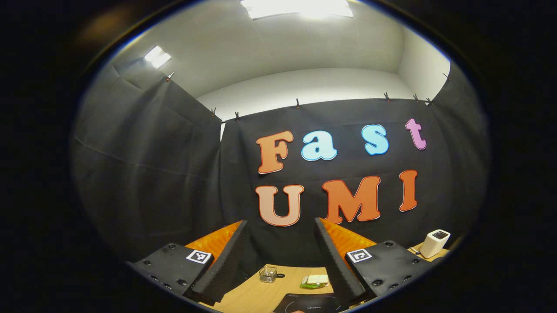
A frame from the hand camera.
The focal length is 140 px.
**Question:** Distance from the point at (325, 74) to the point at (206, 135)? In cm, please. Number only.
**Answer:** 213.2

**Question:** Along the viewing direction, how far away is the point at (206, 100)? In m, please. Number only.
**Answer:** 2.367

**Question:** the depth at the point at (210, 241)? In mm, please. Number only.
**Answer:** 85

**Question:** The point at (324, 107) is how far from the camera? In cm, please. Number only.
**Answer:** 81.3

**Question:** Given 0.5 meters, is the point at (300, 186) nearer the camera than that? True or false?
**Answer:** false

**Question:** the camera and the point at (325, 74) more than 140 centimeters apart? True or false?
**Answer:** true

